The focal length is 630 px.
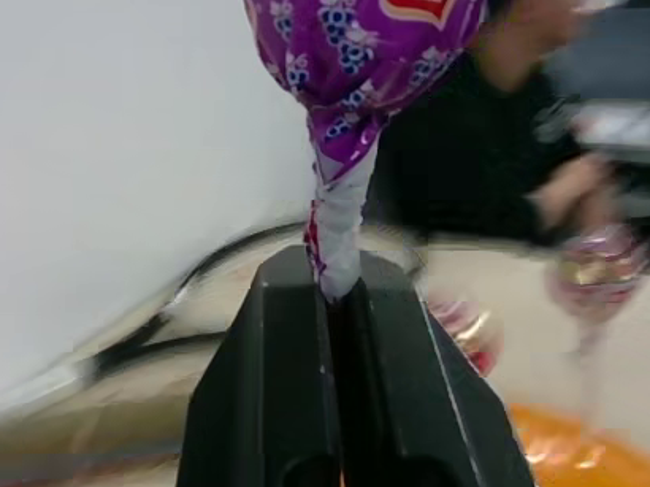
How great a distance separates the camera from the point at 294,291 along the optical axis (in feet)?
0.255

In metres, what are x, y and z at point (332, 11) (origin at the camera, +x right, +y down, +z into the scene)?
(0.001, -0.028, 0.076)

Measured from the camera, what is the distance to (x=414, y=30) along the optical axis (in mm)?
78

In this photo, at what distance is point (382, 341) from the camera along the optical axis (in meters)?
0.070

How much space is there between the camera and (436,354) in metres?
0.070

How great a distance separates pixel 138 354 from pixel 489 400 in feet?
2.047

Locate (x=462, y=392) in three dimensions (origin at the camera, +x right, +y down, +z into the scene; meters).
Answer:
(0.014, 0.015, 0.067)

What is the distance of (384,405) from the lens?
2.51 inches

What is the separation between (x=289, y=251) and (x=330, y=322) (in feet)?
0.041

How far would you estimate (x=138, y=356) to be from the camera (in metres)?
0.645

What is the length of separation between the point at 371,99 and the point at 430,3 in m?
0.014

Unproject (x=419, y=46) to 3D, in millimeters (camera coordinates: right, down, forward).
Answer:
(11, -24, 78)

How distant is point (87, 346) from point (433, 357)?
67.2 cm

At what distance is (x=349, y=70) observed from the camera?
7.8cm

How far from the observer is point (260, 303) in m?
0.075

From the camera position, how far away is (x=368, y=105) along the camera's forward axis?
8.0cm
